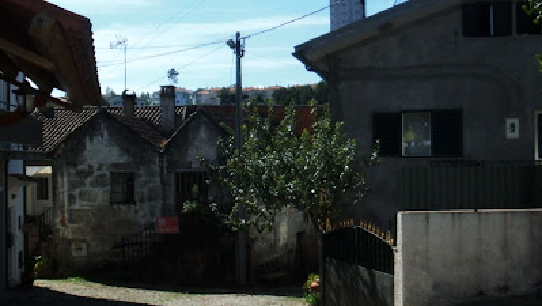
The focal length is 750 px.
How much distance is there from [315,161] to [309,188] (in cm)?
61

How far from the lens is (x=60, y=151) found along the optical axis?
2499 centimetres

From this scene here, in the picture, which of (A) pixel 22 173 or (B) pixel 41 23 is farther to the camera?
(A) pixel 22 173

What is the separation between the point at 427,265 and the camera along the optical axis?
435 inches

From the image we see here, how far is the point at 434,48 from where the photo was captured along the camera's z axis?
16.6m

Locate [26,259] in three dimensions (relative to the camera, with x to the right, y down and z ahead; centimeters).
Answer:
(-675, 293, 2018)

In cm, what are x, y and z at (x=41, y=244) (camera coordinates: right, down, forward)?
(-807, 320, 2573)

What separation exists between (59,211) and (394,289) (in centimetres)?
1629

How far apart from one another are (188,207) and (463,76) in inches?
361

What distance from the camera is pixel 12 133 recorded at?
517 inches

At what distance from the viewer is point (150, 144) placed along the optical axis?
2492 cm

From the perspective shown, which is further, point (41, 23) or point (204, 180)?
point (204, 180)

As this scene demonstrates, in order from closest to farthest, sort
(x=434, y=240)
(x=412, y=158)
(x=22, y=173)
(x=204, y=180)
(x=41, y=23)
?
(x=41, y=23)
(x=434, y=240)
(x=412, y=158)
(x=22, y=173)
(x=204, y=180)

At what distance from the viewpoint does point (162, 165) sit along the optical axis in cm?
2499

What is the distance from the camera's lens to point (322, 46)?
16.6 m

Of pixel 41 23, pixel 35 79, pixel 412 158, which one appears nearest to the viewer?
pixel 41 23

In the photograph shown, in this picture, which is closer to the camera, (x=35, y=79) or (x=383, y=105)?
(x=35, y=79)

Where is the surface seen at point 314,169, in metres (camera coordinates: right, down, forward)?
(0.91, 0.35, 15.86)

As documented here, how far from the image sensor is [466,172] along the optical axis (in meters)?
11.7

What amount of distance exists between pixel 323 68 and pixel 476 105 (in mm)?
3480

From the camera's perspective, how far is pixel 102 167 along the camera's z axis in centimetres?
2507

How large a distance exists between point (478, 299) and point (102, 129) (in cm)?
1670

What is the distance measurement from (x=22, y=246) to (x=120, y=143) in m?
6.86
